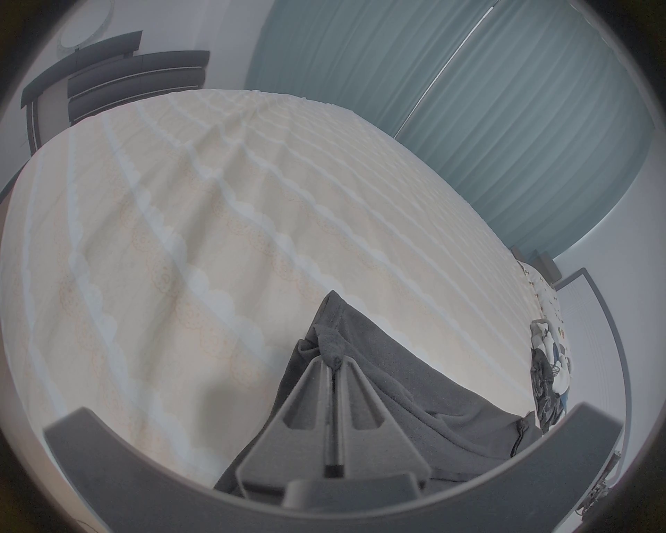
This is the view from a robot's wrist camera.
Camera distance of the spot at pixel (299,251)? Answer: About 0.167 m from the camera.
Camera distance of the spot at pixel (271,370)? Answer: About 0.105 m from the camera.
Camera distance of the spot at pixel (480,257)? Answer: About 0.415 m from the camera.
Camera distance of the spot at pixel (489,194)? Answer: About 1.026 m from the camera.
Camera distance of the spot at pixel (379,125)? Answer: About 1.103 m from the camera.
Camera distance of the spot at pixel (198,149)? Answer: About 0.168 m from the camera.
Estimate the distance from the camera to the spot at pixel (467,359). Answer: I'd say 0.189 m.
